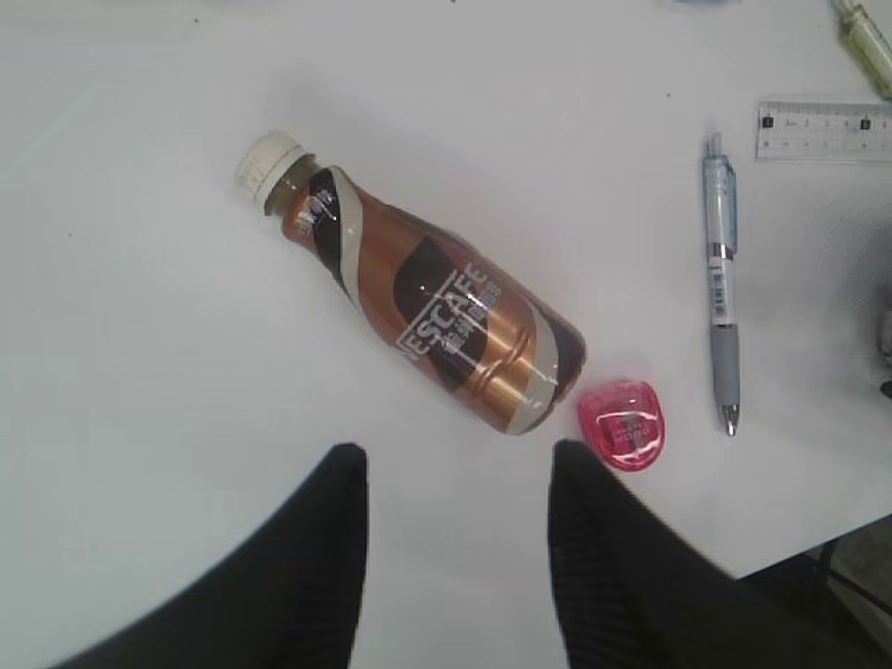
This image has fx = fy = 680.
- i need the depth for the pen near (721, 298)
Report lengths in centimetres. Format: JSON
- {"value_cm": 33.9}
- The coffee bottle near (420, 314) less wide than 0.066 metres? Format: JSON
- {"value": true}
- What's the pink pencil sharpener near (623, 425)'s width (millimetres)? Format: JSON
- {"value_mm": 39}
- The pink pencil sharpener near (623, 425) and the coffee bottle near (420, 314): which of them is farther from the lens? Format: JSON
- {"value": "pink pencil sharpener"}
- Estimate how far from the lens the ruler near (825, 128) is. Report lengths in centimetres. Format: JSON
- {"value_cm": 34.8}
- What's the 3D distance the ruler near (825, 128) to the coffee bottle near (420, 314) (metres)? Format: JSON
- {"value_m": 0.233}
